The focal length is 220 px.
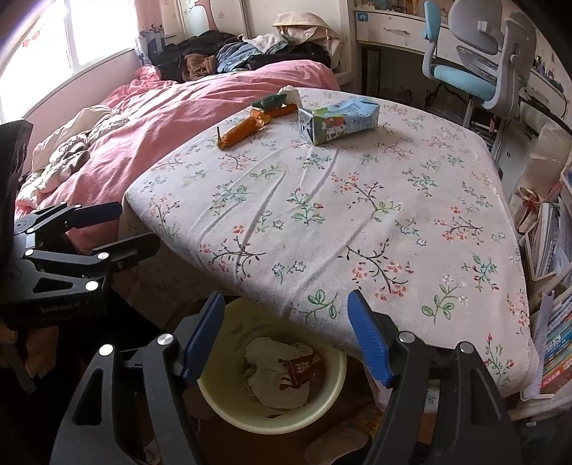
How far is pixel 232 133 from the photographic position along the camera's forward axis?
0.955ft

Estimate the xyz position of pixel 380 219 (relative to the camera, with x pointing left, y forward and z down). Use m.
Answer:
(-0.083, 0.180, -0.019)

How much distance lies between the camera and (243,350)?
1.393 ft

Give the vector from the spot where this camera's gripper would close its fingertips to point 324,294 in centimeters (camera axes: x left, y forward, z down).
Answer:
(-2.4, 1.1, -0.1)

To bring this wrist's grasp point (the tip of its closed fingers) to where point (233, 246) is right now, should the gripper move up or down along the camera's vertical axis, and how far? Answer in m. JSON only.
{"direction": "up", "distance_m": 0.032}

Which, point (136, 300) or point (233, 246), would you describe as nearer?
point (233, 246)

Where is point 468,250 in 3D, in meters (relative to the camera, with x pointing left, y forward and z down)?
(-0.160, 0.144, 0.009)

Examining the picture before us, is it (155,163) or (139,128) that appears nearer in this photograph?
(155,163)

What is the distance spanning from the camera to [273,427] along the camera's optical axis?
0.686ft

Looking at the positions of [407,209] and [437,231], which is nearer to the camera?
[437,231]

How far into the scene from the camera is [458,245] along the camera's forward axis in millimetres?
149

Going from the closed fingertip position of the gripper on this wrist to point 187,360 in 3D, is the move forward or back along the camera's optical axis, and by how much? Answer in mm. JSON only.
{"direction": "back", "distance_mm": 64}

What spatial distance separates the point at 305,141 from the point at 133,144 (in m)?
0.328

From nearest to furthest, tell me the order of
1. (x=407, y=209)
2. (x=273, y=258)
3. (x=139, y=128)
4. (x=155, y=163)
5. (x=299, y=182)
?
(x=273, y=258) < (x=407, y=209) < (x=299, y=182) < (x=155, y=163) < (x=139, y=128)

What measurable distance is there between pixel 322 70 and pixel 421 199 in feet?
2.175

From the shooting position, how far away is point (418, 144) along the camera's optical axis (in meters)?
0.267

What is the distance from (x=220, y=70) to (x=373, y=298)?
118.9 centimetres

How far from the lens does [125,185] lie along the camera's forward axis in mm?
276

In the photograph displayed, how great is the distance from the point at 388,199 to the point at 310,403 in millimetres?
384

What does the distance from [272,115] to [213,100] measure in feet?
0.554

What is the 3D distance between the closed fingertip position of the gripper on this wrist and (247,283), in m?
0.043

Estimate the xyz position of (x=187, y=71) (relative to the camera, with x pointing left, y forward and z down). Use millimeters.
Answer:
(551, 868, -944)

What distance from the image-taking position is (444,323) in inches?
4.39

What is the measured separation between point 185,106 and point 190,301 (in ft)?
1.364

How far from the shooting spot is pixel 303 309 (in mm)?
141

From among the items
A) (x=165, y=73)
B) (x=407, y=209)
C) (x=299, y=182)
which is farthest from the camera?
(x=165, y=73)

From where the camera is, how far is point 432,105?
3.218 feet
